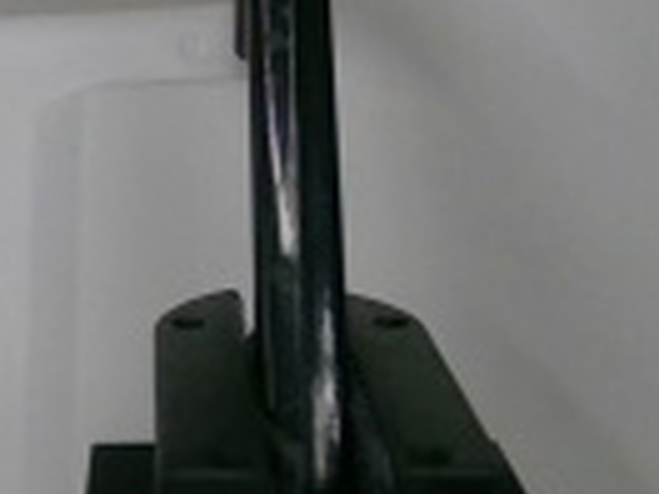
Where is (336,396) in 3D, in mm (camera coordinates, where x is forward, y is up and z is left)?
(90, -12, 0)

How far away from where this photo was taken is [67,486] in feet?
0.550

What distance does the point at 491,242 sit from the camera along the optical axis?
0.180 metres

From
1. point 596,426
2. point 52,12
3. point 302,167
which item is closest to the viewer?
point 302,167

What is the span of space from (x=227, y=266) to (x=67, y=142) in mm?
38

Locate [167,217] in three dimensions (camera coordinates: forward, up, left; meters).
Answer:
(0.182, 0.005, 0.028)

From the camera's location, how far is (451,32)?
192mm

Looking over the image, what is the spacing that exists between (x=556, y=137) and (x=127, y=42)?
7.6 cm

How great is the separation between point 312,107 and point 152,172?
9.5 centimetres

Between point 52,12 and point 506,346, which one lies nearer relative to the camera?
point 506,346

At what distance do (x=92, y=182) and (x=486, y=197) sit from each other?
0.066 metres

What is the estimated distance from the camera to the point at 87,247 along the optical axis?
181 millimetres

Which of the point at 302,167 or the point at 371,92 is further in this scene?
the point at 371,92

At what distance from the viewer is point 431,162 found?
0.605ft

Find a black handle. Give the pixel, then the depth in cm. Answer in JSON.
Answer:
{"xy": [282, 82], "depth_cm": 9.5}

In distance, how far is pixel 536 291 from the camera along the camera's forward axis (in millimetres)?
177

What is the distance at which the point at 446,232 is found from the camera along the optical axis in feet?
0.592

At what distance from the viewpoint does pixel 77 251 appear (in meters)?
0.181
